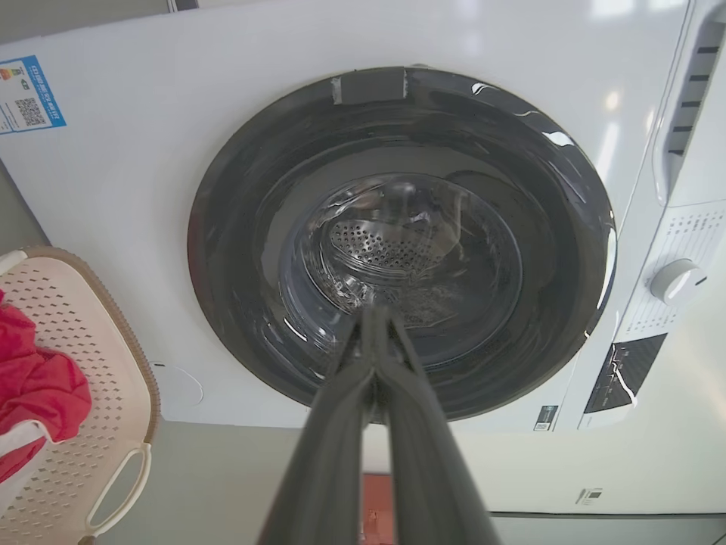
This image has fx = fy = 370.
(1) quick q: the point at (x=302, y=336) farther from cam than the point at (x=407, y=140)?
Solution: Yes.
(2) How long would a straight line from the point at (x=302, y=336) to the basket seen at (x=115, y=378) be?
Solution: 24.4cm.
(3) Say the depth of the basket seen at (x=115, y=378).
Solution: 48.1cm.
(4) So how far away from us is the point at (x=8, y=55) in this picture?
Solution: 33.7cm.
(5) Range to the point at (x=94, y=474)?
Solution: 44.1cm.
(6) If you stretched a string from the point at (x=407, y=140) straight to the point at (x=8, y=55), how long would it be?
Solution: 39.4cm.
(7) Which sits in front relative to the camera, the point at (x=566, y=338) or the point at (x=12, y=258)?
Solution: The point at (x=12, y=258).
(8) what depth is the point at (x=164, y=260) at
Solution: 45.5cm.
